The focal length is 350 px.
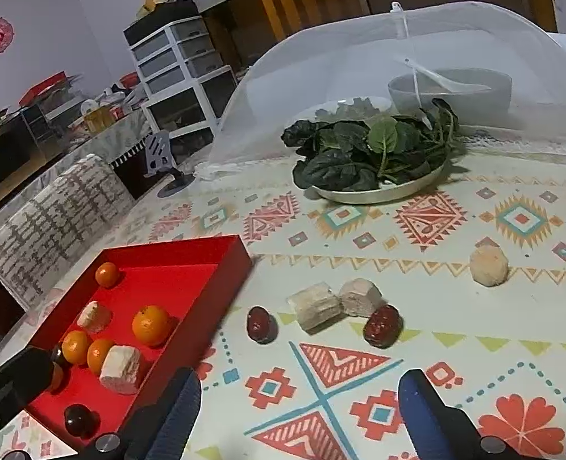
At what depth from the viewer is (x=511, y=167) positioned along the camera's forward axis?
346mm

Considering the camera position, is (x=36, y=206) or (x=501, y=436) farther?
(x=36, y=206)

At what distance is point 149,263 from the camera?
1.337 ft

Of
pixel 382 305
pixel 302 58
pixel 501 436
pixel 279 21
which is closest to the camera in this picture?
pixel 501 436

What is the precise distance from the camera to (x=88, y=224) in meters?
0.769

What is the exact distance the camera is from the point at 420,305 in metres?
0.235

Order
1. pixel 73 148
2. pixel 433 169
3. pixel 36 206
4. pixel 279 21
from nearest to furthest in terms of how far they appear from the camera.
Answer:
pixel 433 169 → pixel 36 206 → pixel 73 148 → pixel 279 21

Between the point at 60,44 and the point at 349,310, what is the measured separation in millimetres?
2295

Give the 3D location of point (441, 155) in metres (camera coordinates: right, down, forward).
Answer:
(0.161, -0.081, 0.330)

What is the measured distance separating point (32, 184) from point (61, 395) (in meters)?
1.222

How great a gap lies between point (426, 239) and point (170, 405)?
26.4 cm

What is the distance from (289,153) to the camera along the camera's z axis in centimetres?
56.0

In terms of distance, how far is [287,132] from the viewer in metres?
0.444

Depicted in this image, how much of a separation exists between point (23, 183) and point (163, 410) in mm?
1514

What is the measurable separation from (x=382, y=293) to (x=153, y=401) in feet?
0.621

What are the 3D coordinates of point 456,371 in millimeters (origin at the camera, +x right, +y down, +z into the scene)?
(106, 83, 181)

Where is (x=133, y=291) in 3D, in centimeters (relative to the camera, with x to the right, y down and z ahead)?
(-17.7, 6.8, 38.0)

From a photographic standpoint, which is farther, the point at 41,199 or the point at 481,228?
the point at 41,199

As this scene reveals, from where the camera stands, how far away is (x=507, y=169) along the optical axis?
344mm

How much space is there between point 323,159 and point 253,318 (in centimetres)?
18.9

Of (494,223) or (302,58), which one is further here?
(302,58)

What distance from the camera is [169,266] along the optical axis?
395 mm

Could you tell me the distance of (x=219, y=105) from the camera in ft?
5.018
